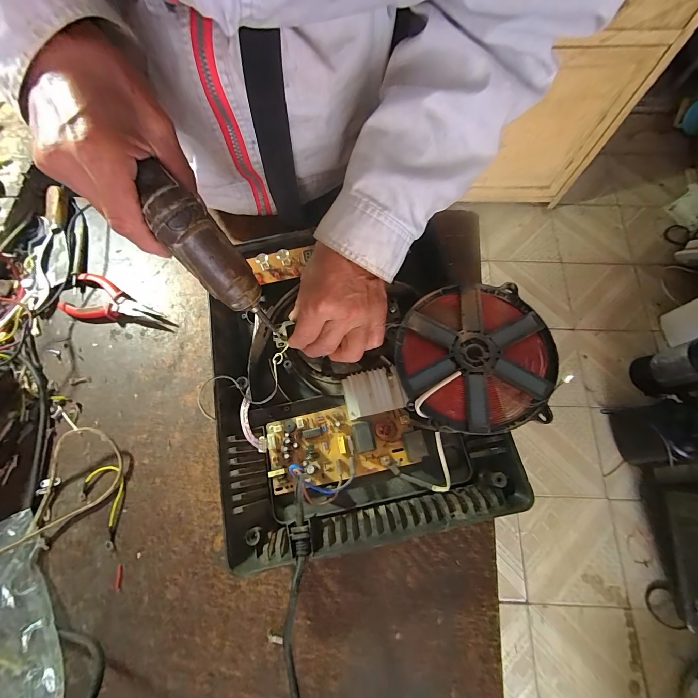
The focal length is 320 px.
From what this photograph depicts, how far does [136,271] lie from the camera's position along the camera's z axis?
44.2 centimetres

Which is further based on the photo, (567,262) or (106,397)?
(567,262)

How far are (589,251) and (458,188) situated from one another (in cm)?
122.1

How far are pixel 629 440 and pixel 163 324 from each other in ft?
4.050

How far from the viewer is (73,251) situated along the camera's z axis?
1.453ft

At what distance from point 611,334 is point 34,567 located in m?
1.485

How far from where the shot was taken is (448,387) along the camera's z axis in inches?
12.38

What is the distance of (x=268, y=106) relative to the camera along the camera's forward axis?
28.0 cm

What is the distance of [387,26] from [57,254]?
19.35 inches

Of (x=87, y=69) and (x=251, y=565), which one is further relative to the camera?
(x=251, y=565)

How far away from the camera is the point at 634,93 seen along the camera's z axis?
889 mm

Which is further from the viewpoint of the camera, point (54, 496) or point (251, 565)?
point (54, 496)

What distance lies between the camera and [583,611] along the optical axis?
3.024 feet

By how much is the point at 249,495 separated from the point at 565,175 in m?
1.390

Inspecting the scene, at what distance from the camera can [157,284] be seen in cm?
43.3

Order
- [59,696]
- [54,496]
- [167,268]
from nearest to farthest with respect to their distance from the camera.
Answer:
[59,696] → [54,496] → [167,268]

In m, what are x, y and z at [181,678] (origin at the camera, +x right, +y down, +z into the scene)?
(-0.152, 0.300, 0.294)

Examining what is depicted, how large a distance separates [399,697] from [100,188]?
461mm

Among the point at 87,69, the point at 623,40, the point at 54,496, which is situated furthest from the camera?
the point at 623,40

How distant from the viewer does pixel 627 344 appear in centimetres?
108.6

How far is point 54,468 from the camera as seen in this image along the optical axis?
349 millimetres

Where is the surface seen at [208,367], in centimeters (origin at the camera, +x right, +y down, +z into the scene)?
(-17.0, 2.3, 39.1)

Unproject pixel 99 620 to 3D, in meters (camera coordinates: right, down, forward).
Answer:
(-0.239, 0.261, 0.310)
